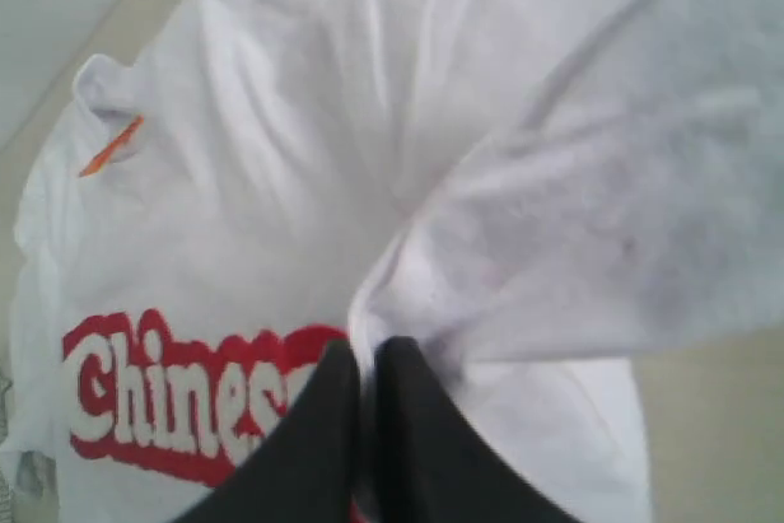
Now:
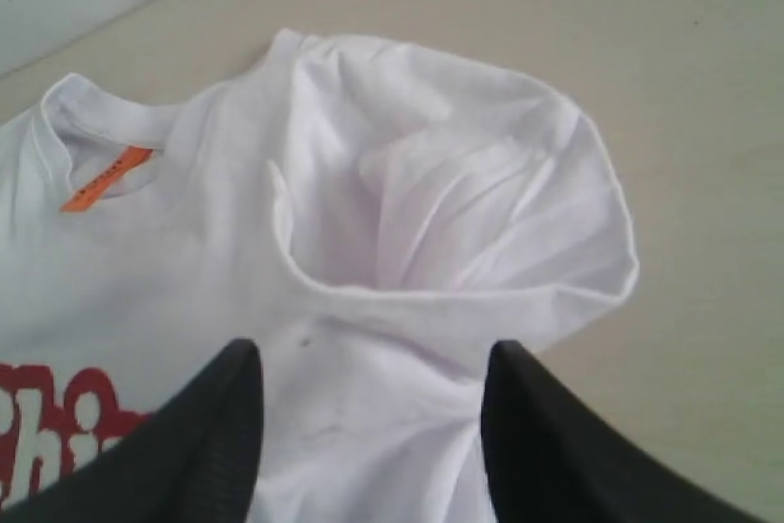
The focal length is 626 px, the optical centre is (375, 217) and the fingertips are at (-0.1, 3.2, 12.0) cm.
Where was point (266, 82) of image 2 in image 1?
[184, 22]
